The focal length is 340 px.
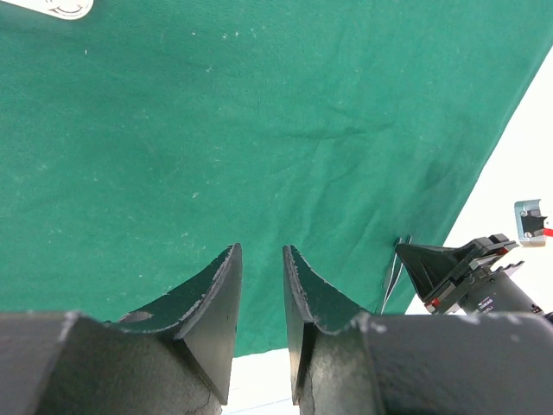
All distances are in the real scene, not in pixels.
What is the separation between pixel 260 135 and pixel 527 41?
0.337 metres

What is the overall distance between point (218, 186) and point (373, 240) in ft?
0.730

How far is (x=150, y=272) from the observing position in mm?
292

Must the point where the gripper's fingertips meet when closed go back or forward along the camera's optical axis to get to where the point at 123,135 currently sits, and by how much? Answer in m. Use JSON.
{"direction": "forward", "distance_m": 0.082}

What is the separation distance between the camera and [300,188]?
0.326 metres

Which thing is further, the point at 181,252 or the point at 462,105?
the point at 462,105

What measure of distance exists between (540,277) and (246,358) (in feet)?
2.299

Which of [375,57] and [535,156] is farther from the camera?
[535,156]

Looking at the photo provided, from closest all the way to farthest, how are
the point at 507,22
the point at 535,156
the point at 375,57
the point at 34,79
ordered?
the point at 34,79
the point at 375,57
the point at 507,22
the point at 535,156

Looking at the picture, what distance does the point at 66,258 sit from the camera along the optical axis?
25.2 centimetres

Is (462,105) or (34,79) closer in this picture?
(34,79)

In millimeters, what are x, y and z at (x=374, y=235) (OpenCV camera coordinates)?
(122, 29, 414)

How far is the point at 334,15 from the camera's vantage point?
261 millimetres

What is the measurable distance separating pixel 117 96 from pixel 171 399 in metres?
0.210

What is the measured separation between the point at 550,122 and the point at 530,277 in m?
0.419

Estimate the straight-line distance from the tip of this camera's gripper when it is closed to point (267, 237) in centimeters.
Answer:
18.6

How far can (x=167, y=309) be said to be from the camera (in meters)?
0.078

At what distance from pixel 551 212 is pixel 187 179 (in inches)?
11.90

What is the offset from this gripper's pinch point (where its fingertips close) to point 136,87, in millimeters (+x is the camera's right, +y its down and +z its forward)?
(-86, -98, 72)

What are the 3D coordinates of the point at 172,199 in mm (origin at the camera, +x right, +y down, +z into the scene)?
(-82, -10, 271)

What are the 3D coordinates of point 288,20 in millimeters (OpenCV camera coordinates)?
(10, -140, 247)

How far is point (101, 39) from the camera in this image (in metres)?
0.201

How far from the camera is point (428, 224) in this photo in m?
0.457

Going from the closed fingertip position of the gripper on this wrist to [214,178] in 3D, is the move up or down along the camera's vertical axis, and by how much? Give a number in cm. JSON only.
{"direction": "up", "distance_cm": 4.4}

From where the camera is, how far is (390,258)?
453 mm

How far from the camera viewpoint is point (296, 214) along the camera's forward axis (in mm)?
340

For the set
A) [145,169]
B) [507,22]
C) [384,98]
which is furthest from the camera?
[507,22]
